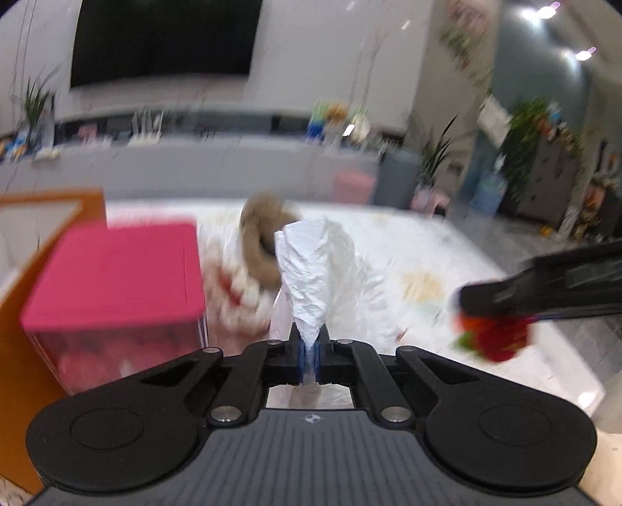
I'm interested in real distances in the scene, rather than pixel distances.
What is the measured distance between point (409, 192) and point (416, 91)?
2.753ft

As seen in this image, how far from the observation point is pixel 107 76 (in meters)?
1.144

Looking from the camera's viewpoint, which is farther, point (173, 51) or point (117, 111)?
point (117, 111)

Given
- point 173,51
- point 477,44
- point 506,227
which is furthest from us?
point 506,227

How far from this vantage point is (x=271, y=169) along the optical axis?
1.633m

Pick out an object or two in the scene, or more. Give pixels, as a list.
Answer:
- white plastic bag [315, 268]

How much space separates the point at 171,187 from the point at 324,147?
95.2cm

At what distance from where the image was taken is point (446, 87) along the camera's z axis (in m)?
1.791

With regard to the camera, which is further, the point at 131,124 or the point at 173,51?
the point at 131,124

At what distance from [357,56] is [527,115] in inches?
67.41

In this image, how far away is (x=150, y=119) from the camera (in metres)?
1.435

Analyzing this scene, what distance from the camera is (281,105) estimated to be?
165.9 cm

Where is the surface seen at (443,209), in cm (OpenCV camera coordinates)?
(73.5, -27.7, 148.2)

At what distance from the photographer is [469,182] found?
92.41 inches

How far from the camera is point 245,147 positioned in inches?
59.88

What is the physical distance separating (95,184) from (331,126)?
152.8cm

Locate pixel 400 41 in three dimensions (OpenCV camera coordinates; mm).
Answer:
(617, -1512, 1529)

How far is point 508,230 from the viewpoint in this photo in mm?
2102
